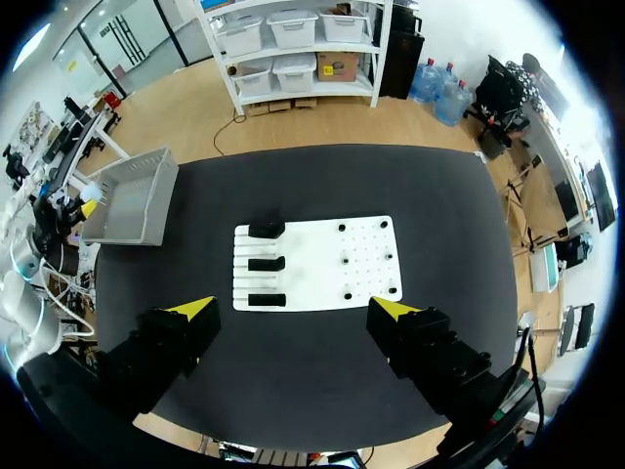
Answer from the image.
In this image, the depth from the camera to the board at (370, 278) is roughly 33.1 cm.
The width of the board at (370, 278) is 15.8 cm.
